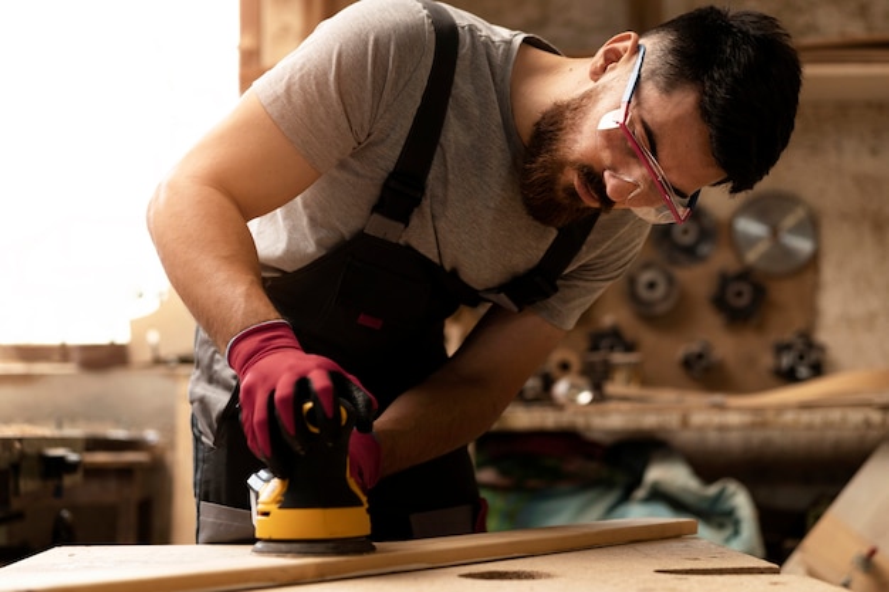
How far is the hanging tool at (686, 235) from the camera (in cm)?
411.7
